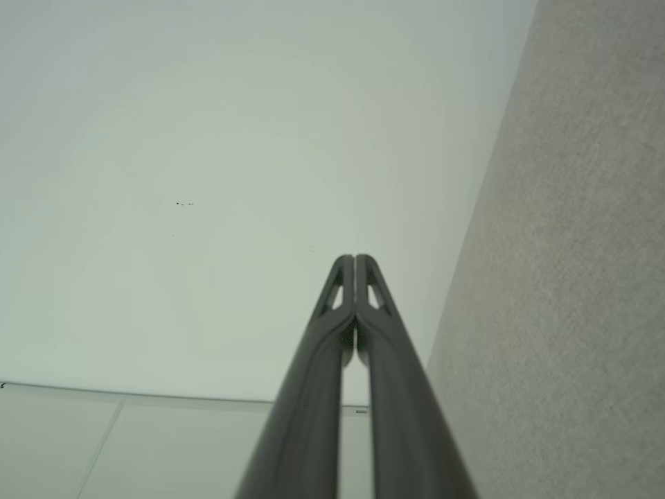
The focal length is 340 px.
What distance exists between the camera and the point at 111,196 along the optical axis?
0.680m

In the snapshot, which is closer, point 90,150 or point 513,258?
point 513,258

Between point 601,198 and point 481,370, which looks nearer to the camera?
point 601,198

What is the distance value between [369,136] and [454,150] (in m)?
0.149

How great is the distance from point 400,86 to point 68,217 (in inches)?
27.23

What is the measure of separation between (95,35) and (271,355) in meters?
0.792

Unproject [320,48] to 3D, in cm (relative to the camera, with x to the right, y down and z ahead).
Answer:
(-1.8, -30.3, 50.1)

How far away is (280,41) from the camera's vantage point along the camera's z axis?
0.502 metres

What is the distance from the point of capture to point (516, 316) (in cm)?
27.2

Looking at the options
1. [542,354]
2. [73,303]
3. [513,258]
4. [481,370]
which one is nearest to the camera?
[542,354]

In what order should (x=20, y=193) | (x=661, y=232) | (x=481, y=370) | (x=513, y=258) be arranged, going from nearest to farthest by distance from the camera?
(x=661, y=232) → (x=513, y=258) → (x=481, y=370) → (x=20, y=193)

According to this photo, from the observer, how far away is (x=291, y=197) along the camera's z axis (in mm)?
658

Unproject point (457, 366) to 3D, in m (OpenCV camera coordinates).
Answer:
(0.156, 0.146, 0.414)

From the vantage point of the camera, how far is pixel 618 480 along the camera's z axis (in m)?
0.161

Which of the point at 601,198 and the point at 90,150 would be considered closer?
the point at 601,198

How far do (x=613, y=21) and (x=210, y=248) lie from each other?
0.732 metres

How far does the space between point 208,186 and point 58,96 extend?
28.6 centimetres

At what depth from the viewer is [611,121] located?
178 mm

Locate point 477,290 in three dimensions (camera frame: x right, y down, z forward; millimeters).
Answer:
(160, 44, 365)

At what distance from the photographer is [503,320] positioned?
29.6 centimetres

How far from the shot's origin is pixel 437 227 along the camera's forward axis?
66.1 cm

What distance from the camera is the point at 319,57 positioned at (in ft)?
1.671

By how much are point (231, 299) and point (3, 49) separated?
24.23 inches
